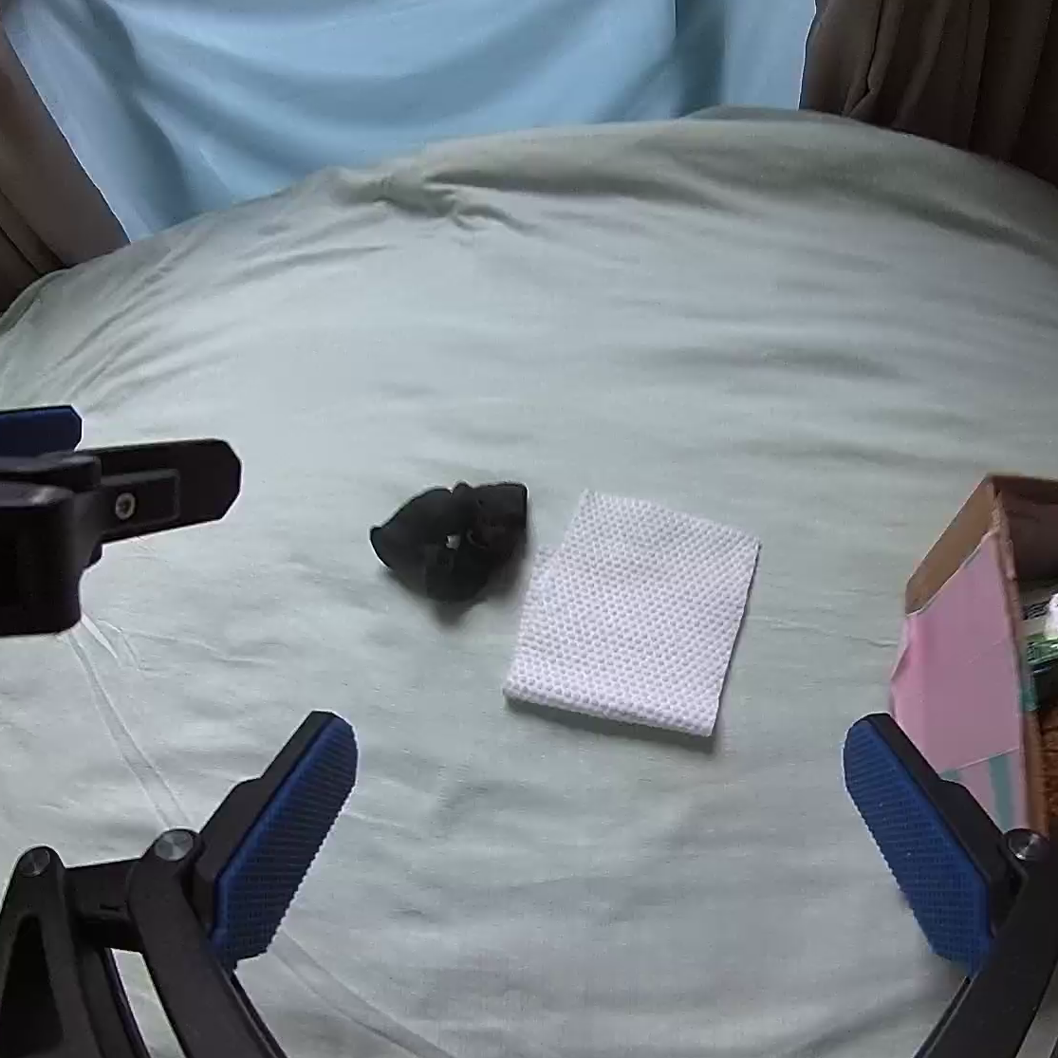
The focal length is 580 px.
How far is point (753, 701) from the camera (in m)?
0.25
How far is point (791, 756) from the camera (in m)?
0.23
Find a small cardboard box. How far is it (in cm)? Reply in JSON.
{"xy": [960, 692], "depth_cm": 18.2}
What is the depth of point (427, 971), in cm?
19.6
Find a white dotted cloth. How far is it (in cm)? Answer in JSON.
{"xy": [633, 610], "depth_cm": 26.8}
